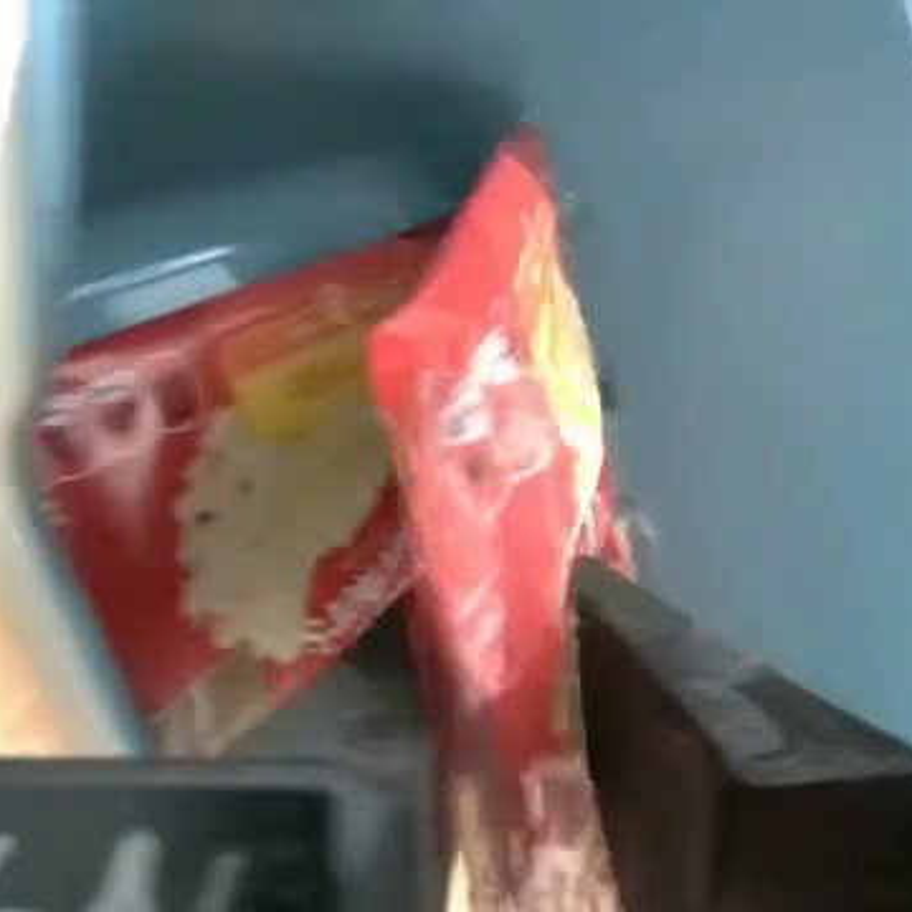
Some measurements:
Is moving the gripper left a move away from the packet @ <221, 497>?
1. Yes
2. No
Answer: 2
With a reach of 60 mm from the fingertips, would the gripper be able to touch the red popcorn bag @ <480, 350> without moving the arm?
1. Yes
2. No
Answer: 1
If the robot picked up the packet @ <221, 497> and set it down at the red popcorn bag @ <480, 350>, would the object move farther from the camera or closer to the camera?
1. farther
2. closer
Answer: 2
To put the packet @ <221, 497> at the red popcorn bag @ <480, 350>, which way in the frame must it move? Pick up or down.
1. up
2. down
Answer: 1
